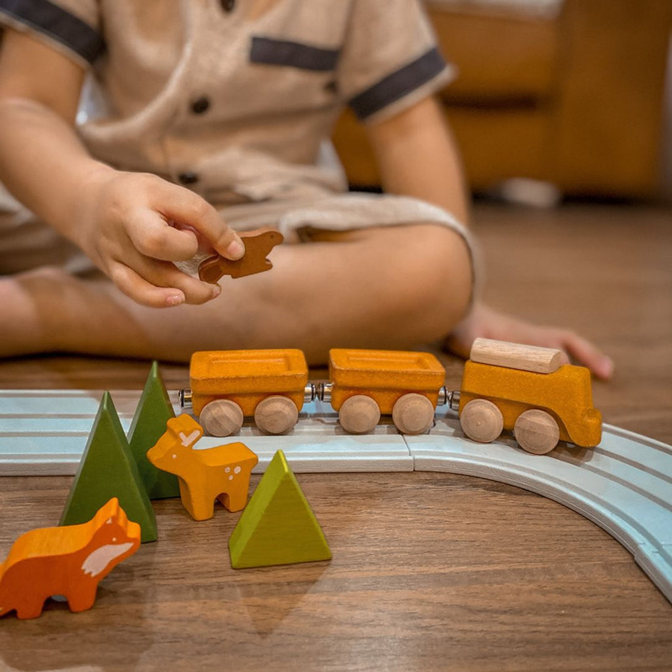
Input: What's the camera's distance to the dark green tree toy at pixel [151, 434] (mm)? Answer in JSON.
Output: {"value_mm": 608}
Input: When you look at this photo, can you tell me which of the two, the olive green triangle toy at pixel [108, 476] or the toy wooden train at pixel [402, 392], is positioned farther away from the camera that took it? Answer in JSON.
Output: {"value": "toy wooden train"}
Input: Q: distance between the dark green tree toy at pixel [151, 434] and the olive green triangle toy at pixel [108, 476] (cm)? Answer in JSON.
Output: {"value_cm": 5.4}
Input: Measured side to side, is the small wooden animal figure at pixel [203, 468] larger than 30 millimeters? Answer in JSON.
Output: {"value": true}
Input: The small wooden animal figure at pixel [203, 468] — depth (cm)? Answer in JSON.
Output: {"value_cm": 58.2}
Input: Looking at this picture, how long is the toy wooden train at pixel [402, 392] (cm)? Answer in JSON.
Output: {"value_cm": 23.5}
